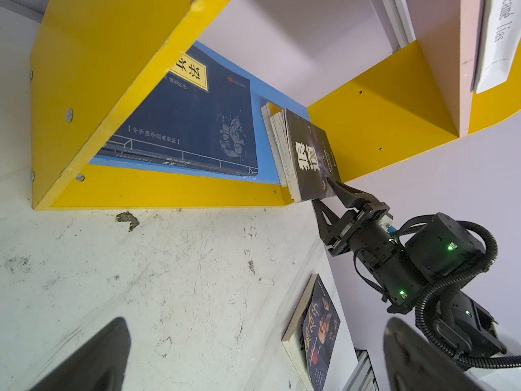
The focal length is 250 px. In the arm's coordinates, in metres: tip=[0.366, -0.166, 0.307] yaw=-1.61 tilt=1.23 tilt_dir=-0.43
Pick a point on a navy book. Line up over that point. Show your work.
Navy book: pixel (189, 126)
Where the gripper would land: (47, 358)
Offset right in the image ≈ 0.011 m
Offset up in the image ≈ 0.186 m
Image right, in the arm's axes = (cos(yaw), sin(yaw)) = (cos(-1.61), sin(-1.61)) = (-0.039, -0.999)
Image up, in the arm's axes = (-sin(yaw), cos(yaw)) = (0.999, -0.039)
Move = offset right · image right + offset up · image up = 0.011 · (-0.039, -0.999) + 0.186 · (0.999, -0.039) = (0.185, -0.018) m
Goal = tip + move = (0.366, -0.166) + (0.185, -0.018) = (0.551, -0.184) m
Length of the move = √(0.185² + (-0.018)²) = 0.186 m
Lined up before the move (within 0.02 m)? 0.186 ≥ 0.02, so no
